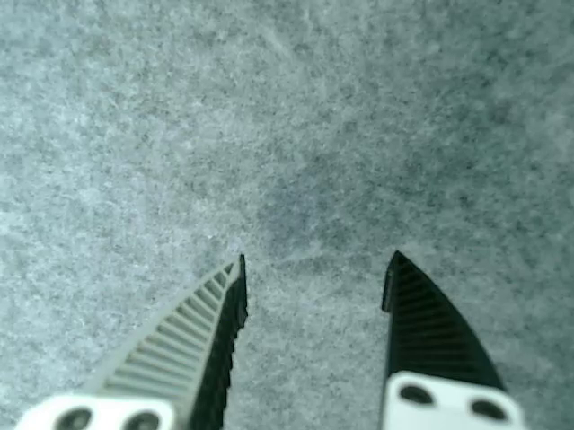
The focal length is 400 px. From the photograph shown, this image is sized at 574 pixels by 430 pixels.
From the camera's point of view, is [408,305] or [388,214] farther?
[388,214]

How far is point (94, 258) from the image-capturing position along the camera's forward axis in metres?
0.145

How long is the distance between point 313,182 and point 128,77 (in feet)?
0.220

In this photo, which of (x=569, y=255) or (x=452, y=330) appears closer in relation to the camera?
(x=452, y=330)

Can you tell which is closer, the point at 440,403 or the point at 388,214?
the point at 440,403

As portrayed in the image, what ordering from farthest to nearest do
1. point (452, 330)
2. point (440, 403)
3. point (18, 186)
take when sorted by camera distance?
point (18, 186)
point (452, 330)
point (440, 403)

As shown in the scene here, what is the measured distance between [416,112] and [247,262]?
76 millimetres

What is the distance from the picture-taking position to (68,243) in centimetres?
14.4

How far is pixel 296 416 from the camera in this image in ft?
0.529

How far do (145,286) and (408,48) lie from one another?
0.391ft

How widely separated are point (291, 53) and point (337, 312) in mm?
91

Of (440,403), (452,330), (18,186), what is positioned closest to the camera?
(440,403)

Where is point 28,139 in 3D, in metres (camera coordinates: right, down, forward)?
(-0.085, -0.025, 0.134)

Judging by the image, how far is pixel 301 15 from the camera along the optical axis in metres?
0.122

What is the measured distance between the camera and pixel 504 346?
15.4 centimetres

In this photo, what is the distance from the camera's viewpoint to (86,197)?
13.9 cm

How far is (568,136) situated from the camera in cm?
13.2

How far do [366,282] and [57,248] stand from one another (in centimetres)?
11.1

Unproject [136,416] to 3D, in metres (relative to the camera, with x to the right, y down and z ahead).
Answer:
(-0.026, 0.034, 0.069)

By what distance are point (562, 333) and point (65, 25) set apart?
0.201 meters

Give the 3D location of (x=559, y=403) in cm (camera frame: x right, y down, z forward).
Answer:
(10.9, 7.5, 16.1)

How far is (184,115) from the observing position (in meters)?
0.131

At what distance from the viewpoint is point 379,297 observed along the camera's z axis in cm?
14.8
